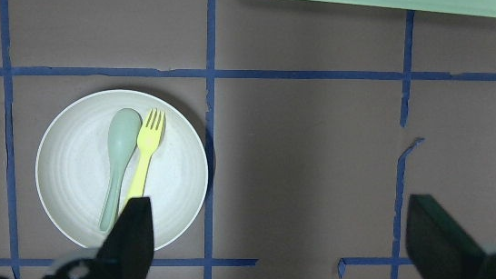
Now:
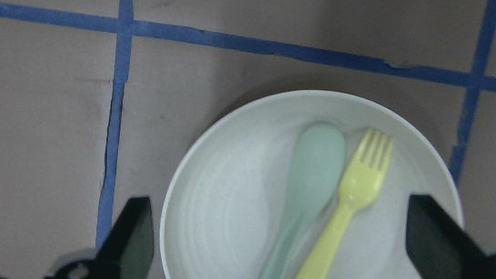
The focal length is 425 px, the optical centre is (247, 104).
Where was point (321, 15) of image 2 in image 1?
[114, 49]
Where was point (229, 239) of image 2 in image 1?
[86, 186]
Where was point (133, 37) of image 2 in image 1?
[13, 76]
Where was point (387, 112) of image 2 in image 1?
[153, 97]
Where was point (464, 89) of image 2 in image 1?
[205, 79]
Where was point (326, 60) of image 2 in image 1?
[122, 73]
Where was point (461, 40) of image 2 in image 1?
[196, 52]
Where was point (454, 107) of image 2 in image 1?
[201, 90]
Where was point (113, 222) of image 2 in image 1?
[16, 183]
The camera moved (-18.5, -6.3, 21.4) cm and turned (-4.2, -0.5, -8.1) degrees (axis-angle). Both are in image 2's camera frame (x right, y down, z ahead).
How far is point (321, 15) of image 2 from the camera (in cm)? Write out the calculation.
Same point in image 1: (114, 49)
Lens distortion: small
With the camera's turn undone = (114, 49) rotated by (4.2, 0.5, 8.1) degrees = (128, -1)
Shift in x = 128 − 321 = -193 px
Pixels from centre = 128 − 247 = -119 px
Depth = (focal length × move right − pixels from centre × move ahead) / shift = (425 × (-18.5) − (-119) × 21.4) / (-193) = (-7862.5 − (-2546.6)) / (-193) = -5315.9 / (-193) = 27.5 cm
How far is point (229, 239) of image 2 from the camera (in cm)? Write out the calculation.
Same point in image 1: (86, 186)
Lens distortion: small
With the camera's turn undone = (86, 186) rotated by (4.2, 0.5, 8.1) degrees = (84, 131)
Shift in x = 84 − 229 = -145 px
Pixels from centre = 84 − 247 = -163 px
Depth = (focal length × move right − pixels from centre × move ahead) / shift = (425 × (-18.5) − (-163) × 21.4) / (-145) = (-7862.5 − (-3488.2)) / (-145) = -4374.3 / (-145) = 30.2 cm
